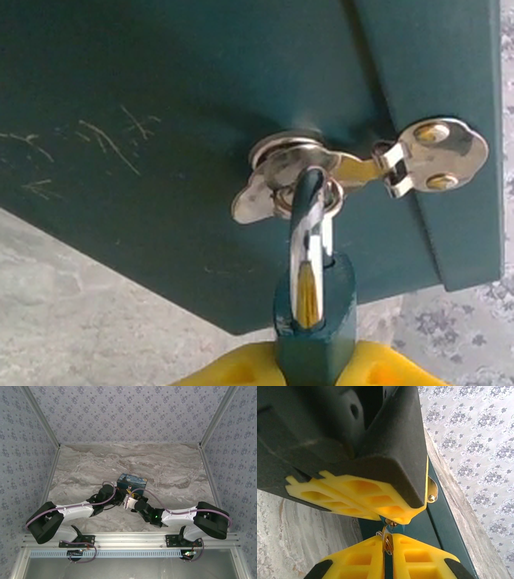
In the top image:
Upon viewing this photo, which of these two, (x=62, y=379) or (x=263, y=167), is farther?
(x=62, y=379)

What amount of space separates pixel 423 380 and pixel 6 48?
68 millimetres

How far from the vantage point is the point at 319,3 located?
2.59 inches

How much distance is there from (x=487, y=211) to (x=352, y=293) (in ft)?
0.13

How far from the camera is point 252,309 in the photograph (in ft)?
0.51

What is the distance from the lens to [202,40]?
0.237ft

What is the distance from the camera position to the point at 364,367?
0.08m

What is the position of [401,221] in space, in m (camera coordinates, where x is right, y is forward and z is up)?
(0.029, 0.118, -0.006)

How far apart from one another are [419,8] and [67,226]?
79 millimetres

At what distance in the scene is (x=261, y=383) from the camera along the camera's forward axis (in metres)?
0.08

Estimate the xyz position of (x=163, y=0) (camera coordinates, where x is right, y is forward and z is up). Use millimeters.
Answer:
(-10, 67, 21)

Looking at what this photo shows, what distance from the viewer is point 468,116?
0.266ft

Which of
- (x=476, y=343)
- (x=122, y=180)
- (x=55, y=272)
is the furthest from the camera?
(x=476, y=343)

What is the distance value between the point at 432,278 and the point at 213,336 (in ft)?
0.56

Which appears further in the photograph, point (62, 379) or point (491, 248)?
point (62, 379)

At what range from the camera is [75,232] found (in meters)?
0.12

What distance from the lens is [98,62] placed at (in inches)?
3.03

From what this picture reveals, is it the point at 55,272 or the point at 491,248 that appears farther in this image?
the point at 55,272

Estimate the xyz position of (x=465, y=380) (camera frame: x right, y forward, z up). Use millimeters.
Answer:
(231, 666, -207)

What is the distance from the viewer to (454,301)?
26.76 inches

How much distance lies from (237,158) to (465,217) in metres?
0.05

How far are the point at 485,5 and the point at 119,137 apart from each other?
0.05 metres

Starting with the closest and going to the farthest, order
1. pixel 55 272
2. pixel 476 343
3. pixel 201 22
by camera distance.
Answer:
pixel 201 22 < pixel 55 272 < pixel 476 343
